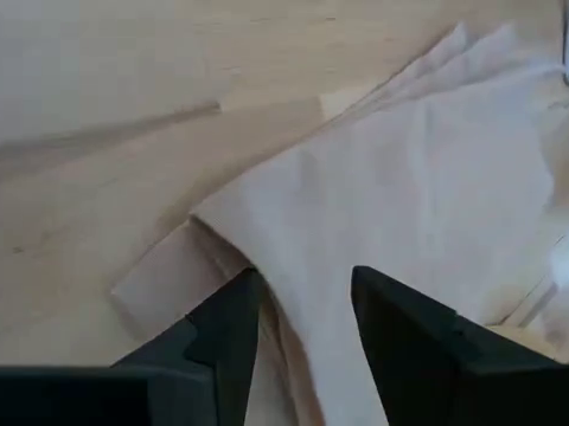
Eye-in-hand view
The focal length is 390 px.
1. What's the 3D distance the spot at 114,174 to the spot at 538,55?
Estimated: 0.312 m.
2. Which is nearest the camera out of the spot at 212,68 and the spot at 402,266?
The spot at 212,68 is in front.
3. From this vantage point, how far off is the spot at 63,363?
About 0.104 m from the camera.
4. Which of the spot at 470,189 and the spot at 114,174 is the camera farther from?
The spot at 470,189 is more distant.
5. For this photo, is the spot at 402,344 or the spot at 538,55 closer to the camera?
Pretty sure it's the spot at 402,344.
